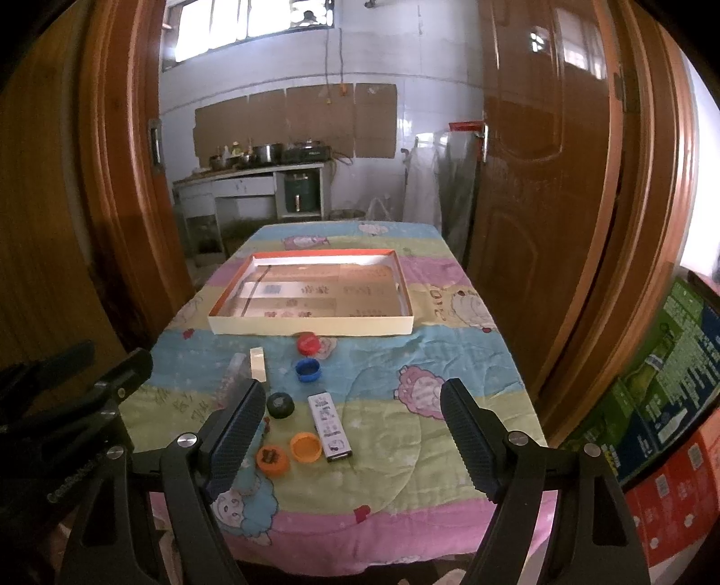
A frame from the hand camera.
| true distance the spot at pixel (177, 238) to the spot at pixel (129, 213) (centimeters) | 13 |
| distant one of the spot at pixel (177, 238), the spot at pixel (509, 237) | spot at pixel (509, 237) |
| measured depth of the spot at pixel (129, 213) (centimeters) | 30 |
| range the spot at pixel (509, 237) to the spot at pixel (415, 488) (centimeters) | 90 |
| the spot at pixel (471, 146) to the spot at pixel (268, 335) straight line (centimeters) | 146 |
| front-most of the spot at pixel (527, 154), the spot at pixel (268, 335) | spot at pixel (268, 335) |
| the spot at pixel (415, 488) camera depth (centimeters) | 21 |
